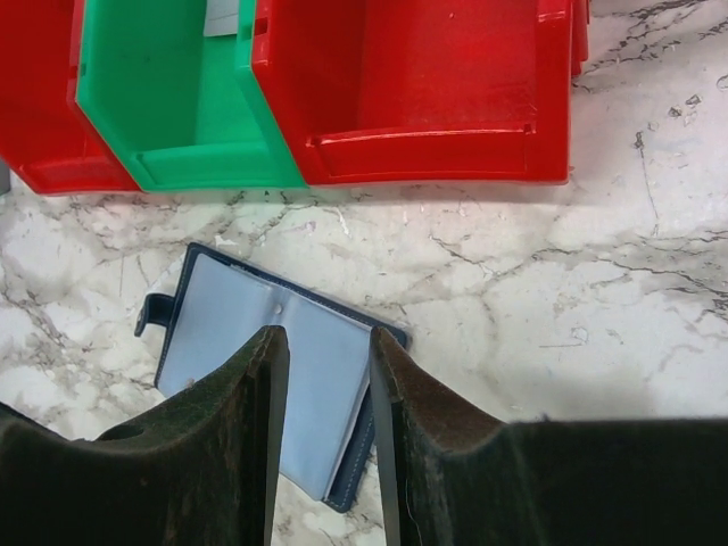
lateral delta fingertips to the card holder at [232, 298]
A. left: 6.0 centimetres
B. right: 6.0 centimetres
A
What's the remaining forward stroke to the card holder at [232, 298]?
A. 19.2 centimetres
B. 9.5 centimetres
C. 13.5 centimetres
D. 6.7 centimetres
B
